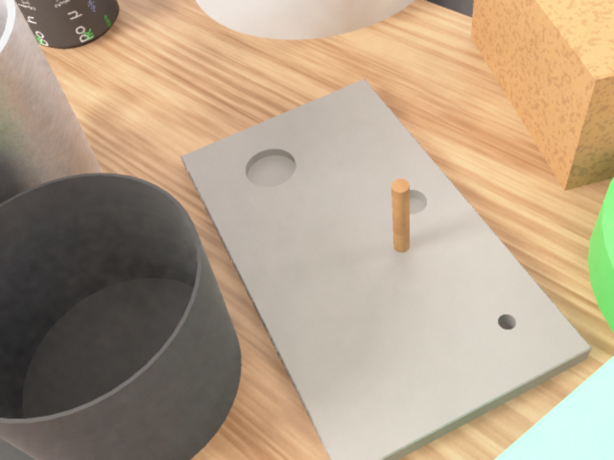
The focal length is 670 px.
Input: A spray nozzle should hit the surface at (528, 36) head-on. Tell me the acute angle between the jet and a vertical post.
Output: 90°
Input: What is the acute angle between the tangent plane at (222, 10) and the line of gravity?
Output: 16°
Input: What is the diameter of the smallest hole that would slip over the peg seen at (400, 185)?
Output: 0.6 cm
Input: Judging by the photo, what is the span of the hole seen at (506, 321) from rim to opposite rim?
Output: 0.6 cm
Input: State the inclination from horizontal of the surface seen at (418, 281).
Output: 0°
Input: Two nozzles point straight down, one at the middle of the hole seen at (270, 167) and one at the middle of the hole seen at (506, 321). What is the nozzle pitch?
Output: 12.0 cm
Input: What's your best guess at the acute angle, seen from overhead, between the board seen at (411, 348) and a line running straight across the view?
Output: 65°
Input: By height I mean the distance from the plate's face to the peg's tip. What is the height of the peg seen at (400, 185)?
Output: 3.6 cm
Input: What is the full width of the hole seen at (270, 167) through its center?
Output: 2.2 cm
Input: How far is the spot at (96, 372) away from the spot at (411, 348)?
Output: 11.6 cm
